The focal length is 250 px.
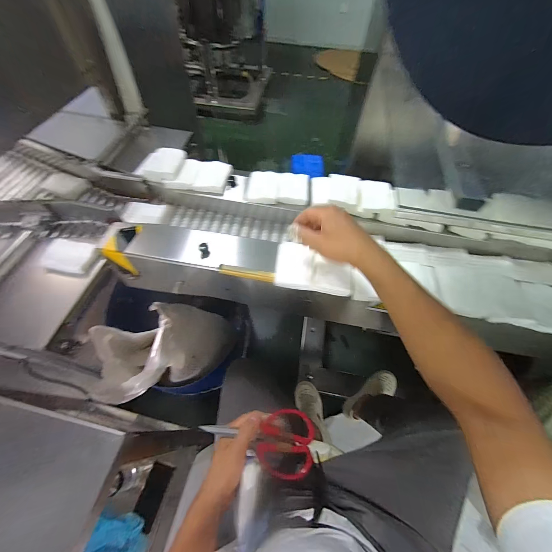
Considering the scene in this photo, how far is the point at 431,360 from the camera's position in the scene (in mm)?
320

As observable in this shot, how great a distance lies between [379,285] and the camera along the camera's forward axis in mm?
333

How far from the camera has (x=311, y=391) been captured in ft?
3.400

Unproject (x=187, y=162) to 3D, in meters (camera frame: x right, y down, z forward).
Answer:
(-0.233, -0.298, 0.646)

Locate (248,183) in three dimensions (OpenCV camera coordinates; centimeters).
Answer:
(-7.0, -23.9, 63.7)

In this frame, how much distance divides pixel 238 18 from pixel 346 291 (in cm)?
268.6

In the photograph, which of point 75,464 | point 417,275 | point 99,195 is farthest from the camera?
point 99,195

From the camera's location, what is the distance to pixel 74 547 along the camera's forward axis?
30.6 cm

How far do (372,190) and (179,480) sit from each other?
3.365 ft

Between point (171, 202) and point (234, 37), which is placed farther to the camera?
point (234, 37)

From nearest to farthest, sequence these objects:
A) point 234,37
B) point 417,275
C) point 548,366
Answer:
1. point 417,275
2. point 548,366
3. point 234,37

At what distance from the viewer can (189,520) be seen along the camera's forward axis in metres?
0.345

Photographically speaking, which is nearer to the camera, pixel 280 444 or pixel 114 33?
pixel 280 444

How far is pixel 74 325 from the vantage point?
20.52 inches

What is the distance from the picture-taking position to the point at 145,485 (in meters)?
0.760

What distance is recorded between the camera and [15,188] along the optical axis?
710 mm

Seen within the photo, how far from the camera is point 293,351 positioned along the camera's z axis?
1.178 metres

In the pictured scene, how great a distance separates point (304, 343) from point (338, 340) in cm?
29.3

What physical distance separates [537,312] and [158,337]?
33.90 inches

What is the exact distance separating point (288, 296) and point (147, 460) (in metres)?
0.798

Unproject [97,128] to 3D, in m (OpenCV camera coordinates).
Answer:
(-0.628, -0.519, 0.866)

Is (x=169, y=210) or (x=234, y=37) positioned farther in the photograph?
(x=234, y=37)

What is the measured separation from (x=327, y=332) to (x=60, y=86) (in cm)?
147.9
